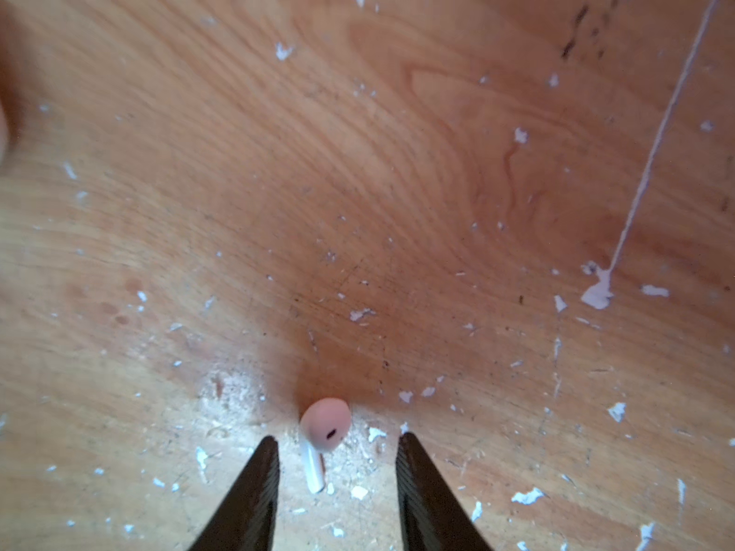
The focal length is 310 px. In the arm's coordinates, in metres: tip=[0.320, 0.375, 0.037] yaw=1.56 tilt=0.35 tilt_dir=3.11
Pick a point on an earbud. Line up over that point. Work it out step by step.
Earbud: at (327, 417)
Going straight down, the gripper lands at: (335, 428)
Gap right in the picture: about -0.003 m
Gap up in the picture: about 0.003 m
Picture right, in the arm's axes = (cos(yaw), sin(yaw)) = (cos(1.56), sin(1.56)) = (0.011, 1.000)
Picture up, in the arm's axes = (-sin(yaw), cos(yaw)) = (-1.000, 0.011)
Move = gap right * picture right + gap up * picture up = -0.003 * (0.011, 1.000) + 0.003 * (-1.000, 0.011) = (-0.003, -0.003) m
Goal = tip + move = (0.320, 0.375) + (-0.003, -0.003) = (0.317, 0.372) m
Length of the move = sqrt((-0.003)^2 + (-0.003)^2) = 0.004 m
Lined up before moving (within 0.02 m)? 0.004 < 0.02, so yes
